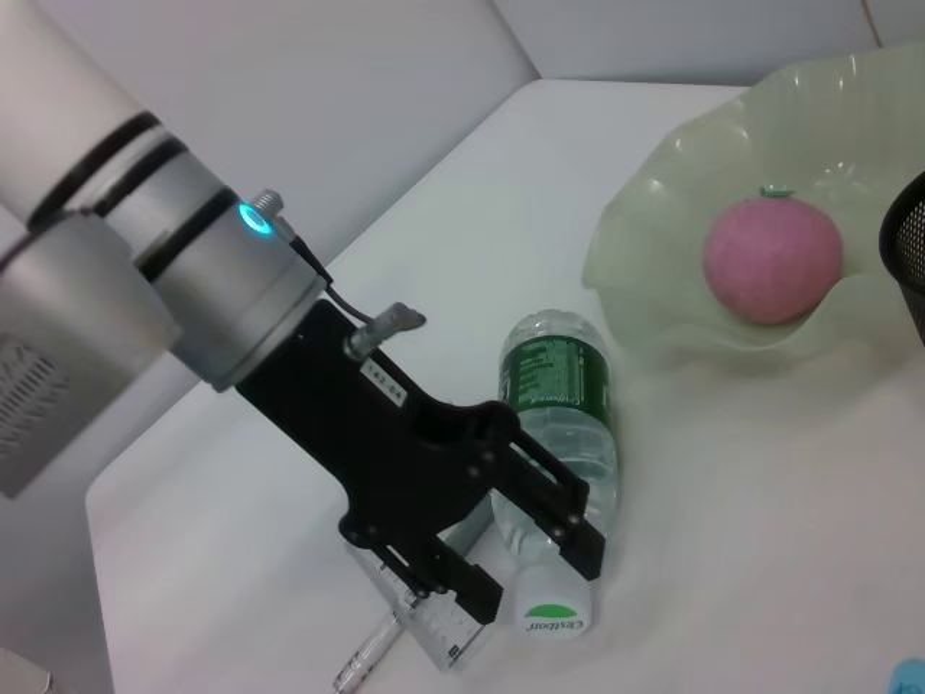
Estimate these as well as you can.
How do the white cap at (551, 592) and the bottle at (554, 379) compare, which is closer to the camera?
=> the white cap
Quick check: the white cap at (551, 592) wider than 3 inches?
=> no
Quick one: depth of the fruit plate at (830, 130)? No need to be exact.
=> 19 inches
